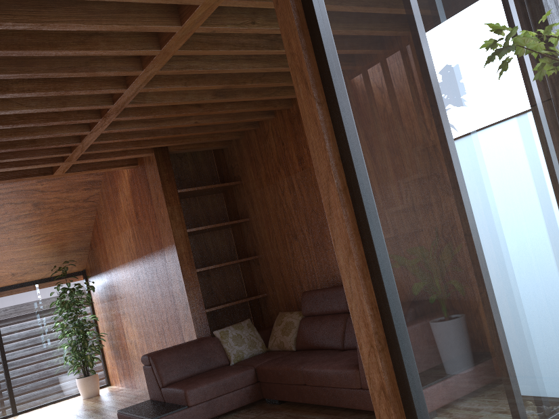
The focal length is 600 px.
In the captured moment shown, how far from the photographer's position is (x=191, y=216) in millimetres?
6044

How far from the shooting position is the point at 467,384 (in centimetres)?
195

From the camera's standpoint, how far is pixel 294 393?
14.0ft

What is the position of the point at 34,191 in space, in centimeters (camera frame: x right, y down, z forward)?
(-264, -19, 641)

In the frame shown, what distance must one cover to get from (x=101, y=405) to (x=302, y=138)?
12.1 ft

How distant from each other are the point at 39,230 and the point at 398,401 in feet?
18.8

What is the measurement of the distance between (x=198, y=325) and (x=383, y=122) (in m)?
3.73

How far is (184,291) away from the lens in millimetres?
5420

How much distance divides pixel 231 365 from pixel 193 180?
2078 millimetres

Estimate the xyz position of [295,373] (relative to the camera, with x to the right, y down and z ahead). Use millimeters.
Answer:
(112, 1159, 4201)

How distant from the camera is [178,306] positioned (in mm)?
5585

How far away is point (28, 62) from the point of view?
3.12 meters

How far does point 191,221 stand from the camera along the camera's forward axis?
603cm

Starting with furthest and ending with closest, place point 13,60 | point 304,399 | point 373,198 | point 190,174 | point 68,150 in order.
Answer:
point 190,174, point 68,150, point 304,399, point 13,60, point 373,198

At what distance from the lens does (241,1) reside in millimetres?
2890

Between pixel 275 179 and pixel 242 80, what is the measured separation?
1.44 meters

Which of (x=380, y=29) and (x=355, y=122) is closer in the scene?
(x=380, y=29)

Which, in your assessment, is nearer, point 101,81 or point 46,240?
point 101,81

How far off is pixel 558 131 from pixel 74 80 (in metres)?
2.79

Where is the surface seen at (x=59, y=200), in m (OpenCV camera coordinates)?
(-2.47, -0.10, 6.70)

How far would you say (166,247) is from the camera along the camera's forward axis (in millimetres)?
5597

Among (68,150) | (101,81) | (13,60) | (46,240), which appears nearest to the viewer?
(13,60)

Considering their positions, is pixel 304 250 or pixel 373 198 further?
pixel 304 250
